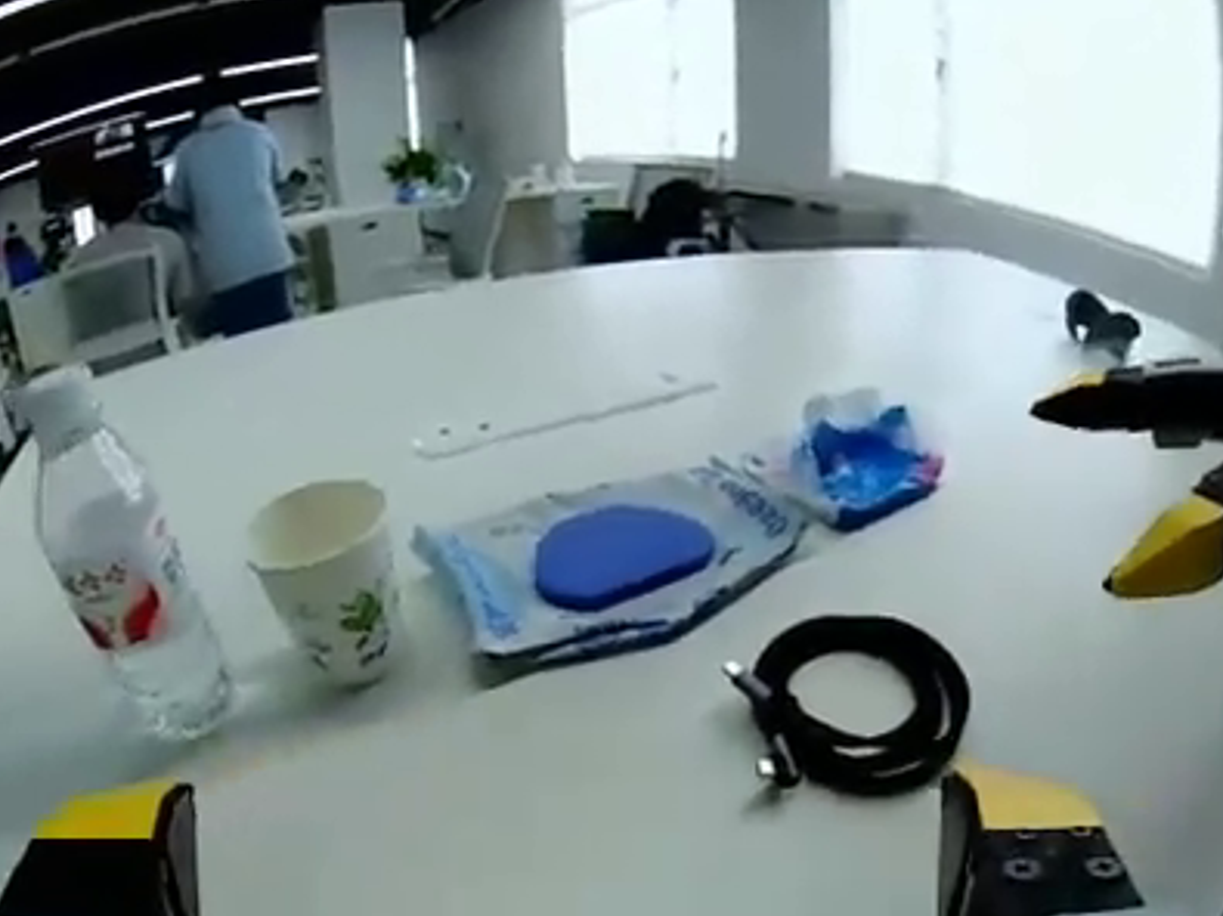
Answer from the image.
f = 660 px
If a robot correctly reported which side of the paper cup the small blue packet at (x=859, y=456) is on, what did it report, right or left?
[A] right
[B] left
[A]
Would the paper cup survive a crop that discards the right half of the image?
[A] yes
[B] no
[A]
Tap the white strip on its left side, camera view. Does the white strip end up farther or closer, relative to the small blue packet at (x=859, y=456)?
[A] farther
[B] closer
[B]
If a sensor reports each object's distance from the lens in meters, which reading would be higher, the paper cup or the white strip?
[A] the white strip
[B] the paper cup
[A]
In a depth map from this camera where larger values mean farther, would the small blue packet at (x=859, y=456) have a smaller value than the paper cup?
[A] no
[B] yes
[A]
